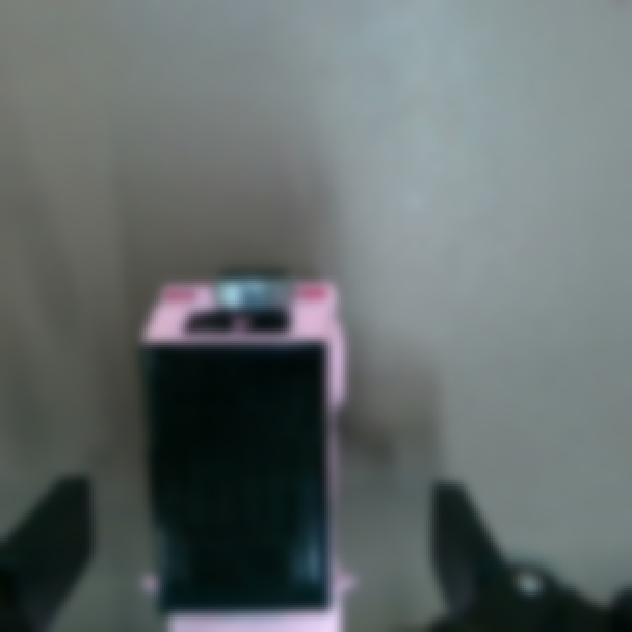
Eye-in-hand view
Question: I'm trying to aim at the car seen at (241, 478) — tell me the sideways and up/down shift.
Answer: Left 0.2 in, up 0.7 in

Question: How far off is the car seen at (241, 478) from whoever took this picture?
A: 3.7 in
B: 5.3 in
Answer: B: 5.3 in

